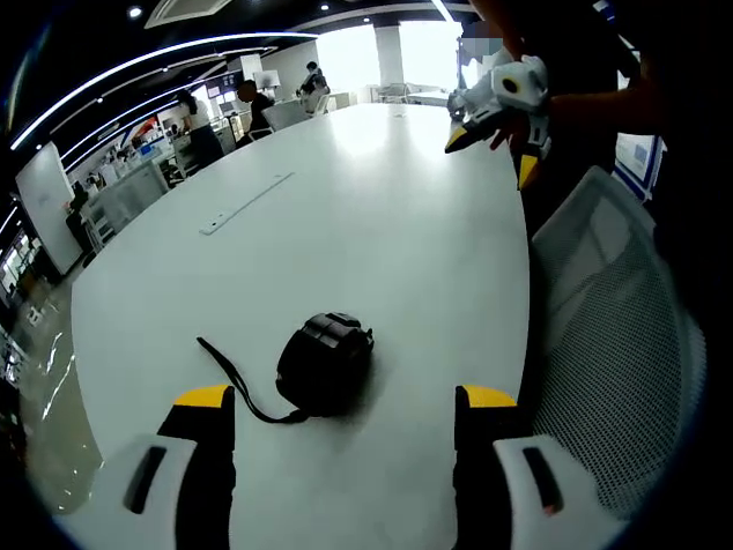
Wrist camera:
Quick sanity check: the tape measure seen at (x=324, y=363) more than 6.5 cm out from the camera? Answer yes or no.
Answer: Yes
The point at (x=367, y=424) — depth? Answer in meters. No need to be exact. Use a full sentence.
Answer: From the lens, the point at (x=367, y=424) is about 0.20 m away.
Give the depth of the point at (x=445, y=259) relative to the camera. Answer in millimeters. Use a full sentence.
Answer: Along the camera's viewing axis, the point at (x=445, y=259) is 340 mm out.
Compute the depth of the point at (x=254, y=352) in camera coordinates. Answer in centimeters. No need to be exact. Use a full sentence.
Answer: The distance from the camera to the point at (x=254, y=352) is 25 cm.
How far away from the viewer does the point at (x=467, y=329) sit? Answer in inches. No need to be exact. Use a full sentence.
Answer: In this image, the depth of the point at (x=467, y=329) is roughly 10 in.
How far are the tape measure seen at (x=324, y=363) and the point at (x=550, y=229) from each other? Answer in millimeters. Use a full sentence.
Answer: The real-world distance between the tape measure seen at (x=324, y=363) and the point at (x=550, y=229) is approximately 407 mm.
